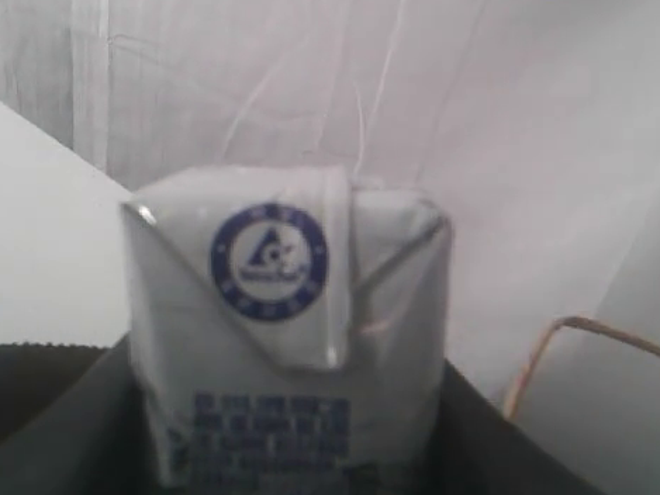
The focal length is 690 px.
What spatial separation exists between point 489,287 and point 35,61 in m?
0.581

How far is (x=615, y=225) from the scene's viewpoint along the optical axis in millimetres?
479

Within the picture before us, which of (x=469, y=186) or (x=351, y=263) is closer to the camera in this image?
(x=351, y=263)

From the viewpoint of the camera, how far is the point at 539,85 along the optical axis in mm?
477

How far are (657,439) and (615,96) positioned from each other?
251mm

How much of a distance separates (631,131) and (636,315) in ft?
0.417

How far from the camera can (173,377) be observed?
0.083 meters

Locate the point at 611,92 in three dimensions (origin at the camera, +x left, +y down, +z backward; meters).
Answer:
(-0.178, -0.099, -0.451)

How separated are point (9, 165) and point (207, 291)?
582mm

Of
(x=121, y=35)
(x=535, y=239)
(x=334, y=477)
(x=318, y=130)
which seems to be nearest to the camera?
(x=334, y=477)

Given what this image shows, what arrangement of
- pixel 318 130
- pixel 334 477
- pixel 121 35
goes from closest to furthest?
pixel 334 477 < pixel 318 130 < pixel 121 35

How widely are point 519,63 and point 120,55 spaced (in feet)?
1.377

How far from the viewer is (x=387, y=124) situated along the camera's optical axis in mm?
559

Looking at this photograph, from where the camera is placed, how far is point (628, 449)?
54.6 cm

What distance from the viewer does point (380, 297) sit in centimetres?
8.3

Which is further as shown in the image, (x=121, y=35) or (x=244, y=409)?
(x=121, y=35)

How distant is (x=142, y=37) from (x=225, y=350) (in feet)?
2.141

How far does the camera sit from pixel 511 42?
1.557 feet

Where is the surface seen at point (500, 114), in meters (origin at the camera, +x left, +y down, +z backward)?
(-0.122, -0.096, -0.502)

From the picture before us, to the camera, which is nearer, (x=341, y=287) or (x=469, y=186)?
(x=341, y=287)

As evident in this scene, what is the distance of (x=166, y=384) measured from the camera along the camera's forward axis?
8.3cm

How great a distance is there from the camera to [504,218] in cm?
53.4

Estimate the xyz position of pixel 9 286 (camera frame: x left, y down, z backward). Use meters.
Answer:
(0.234, 0.028, -0.497)
